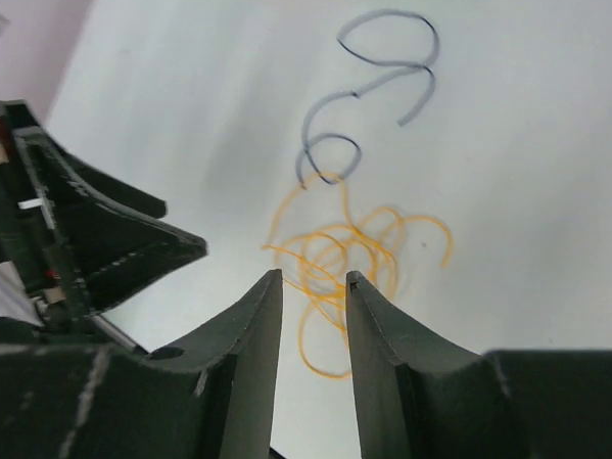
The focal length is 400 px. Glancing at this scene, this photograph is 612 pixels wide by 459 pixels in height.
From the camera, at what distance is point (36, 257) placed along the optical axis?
215 millimetres

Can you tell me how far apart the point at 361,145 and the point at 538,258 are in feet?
0.624

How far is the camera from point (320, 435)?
382 mm

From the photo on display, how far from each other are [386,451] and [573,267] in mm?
314

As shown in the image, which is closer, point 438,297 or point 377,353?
point 377,353

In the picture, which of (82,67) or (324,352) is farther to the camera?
(82,67)

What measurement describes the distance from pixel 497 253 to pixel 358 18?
10.86 inches

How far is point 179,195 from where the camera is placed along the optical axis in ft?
1.595

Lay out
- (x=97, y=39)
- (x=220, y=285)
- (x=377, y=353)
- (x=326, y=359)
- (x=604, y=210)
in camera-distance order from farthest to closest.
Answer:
(x=97, y=39) → (x=220, y=285) → (x=326, y=359) → (x=604, y=210) → (x=377, y=353)

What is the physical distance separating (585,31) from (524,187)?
0.141 meters

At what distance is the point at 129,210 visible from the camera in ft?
0.743

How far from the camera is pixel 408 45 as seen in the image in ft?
1.282

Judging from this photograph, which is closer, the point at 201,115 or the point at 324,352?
the point at 324,352

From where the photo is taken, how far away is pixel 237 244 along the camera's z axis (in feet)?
1.458

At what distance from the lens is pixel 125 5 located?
1.857ft

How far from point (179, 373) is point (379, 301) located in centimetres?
7.6

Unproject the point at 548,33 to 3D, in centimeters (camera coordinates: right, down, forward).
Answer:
(21.1, -17.1, 34.1)

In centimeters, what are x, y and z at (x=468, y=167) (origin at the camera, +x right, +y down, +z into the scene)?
(14.6, -5.6, 35.5)

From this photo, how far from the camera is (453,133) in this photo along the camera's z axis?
364 mm

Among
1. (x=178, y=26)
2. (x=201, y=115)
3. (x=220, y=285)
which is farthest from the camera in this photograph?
(x=178, y=26)

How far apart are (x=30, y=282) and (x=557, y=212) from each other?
373mm

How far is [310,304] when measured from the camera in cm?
40.2

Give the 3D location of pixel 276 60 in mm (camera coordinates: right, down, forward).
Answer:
(-33, -190, 452)
